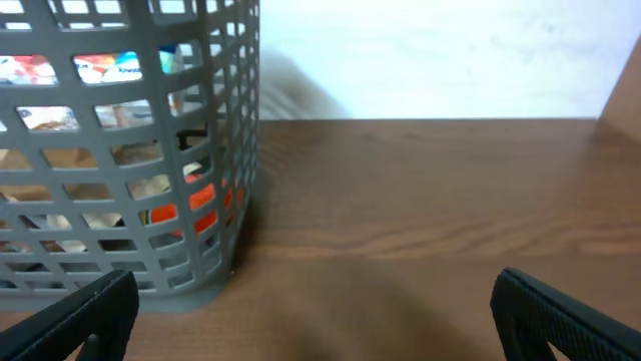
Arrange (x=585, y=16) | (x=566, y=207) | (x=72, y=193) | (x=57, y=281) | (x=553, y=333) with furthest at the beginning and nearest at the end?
(x=585, y=16)
(x=566, y=207)
(x=57, y=281)
(x=72, y=193)
(x=553, y=333)

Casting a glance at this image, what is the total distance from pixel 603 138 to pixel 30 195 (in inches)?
29.56

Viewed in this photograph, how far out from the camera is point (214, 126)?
0.20m

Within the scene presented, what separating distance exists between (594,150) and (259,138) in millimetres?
544

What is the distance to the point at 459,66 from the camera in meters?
0.57

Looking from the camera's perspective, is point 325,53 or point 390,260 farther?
point 325,53

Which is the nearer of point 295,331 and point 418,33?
point 295,331

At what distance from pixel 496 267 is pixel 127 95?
0.34 meters

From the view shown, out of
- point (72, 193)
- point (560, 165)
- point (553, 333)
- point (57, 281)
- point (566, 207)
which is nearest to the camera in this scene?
point (553, 333)

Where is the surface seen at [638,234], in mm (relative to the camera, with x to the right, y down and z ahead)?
(354, 61, 356)

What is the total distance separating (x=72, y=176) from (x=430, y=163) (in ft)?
1.41

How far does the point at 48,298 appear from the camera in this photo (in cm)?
26.0

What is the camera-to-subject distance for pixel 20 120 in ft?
0.49

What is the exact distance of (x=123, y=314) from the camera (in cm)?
8.9

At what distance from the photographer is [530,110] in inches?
24.26

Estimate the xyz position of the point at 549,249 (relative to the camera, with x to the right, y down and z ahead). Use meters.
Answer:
(0.243, 0.074, 0.338)

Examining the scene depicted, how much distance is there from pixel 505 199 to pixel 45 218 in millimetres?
459

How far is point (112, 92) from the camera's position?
0.15 metres

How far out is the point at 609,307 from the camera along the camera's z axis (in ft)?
0.92

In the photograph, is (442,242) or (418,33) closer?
(442,242)

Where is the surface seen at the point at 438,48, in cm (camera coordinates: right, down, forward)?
(20.6, -22.3, 55.3)

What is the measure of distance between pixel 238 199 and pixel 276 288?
0.295 feet

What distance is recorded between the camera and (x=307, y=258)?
33.1cm
